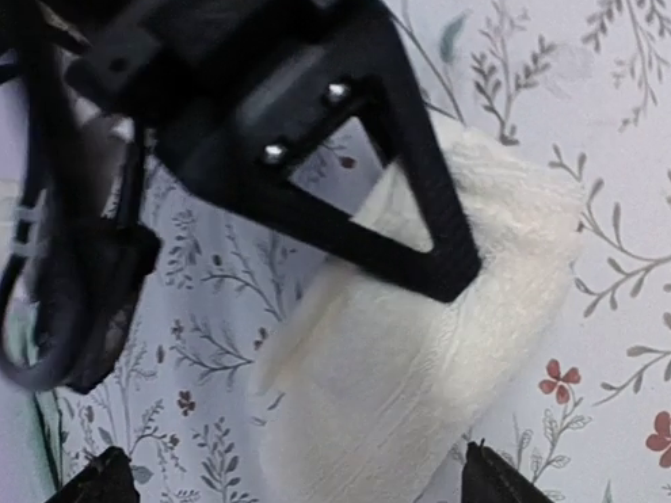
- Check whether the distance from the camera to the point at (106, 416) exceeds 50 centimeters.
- no
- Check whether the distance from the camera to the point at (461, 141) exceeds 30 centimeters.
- no
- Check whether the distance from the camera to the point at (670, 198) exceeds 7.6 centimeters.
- yes
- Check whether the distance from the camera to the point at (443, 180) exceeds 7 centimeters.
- yes
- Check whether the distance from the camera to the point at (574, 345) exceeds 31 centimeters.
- no
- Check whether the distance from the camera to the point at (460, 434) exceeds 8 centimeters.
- yes
